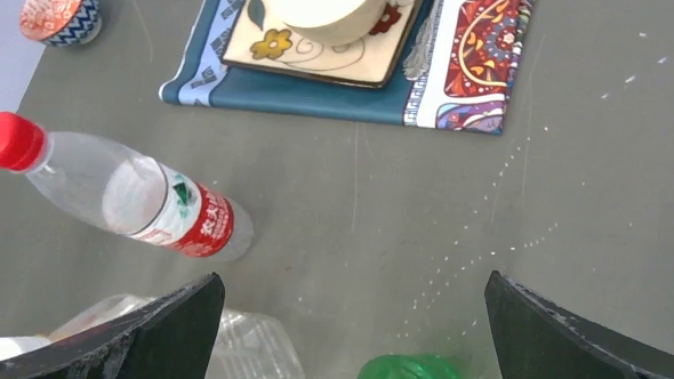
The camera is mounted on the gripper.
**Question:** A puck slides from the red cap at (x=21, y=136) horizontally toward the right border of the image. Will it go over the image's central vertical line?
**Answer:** Yes

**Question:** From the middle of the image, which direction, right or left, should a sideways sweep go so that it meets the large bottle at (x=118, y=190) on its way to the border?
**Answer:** Left

